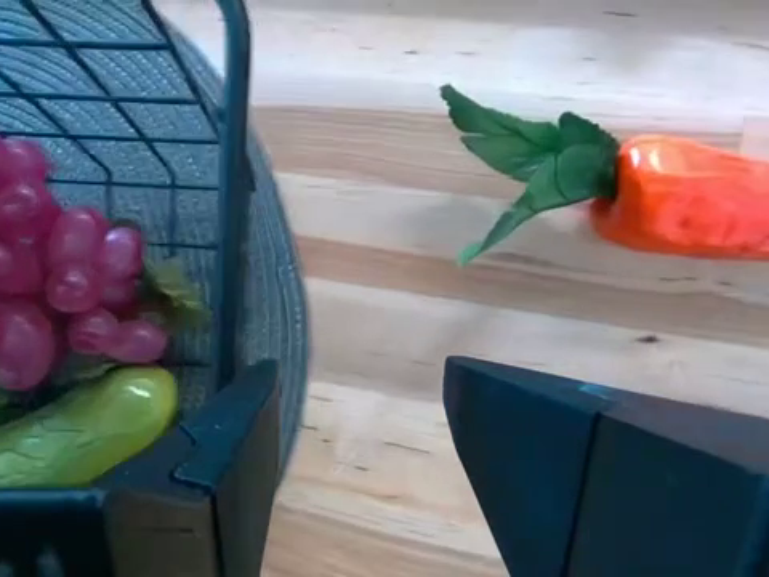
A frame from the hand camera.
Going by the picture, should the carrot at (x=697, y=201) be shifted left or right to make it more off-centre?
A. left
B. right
B
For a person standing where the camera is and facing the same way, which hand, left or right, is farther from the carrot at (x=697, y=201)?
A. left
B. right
A
